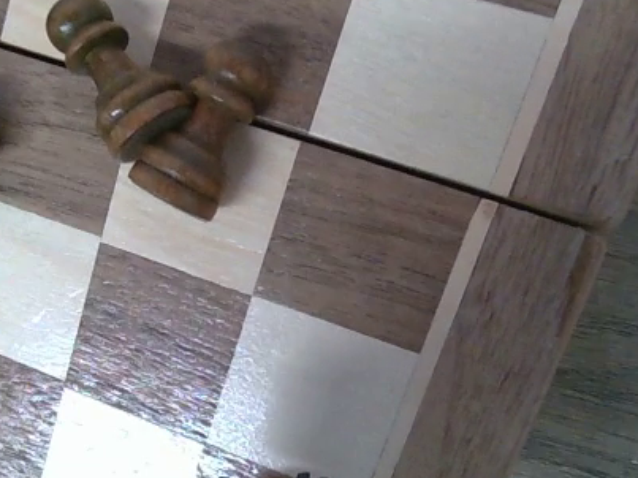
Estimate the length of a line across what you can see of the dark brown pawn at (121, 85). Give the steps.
True size ≈ 2.8 cm
Edges: (59, 2), (158, 134)
Apparent size = sqrt((158 - 59)^2 + (134 - 2)^2) = 165 px
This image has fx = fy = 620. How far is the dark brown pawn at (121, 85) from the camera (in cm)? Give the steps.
Depth = focal length * true size / apparent size = 620 * 2.8 / 165 = 10.5 cm
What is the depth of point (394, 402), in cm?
10.7
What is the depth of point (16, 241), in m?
0.120
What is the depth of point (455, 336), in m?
0.103
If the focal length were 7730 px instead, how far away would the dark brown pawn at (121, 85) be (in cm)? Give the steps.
Depth = focal length * true size / apparent size = 7730 * 2.8 / 165 = 131.2 cm
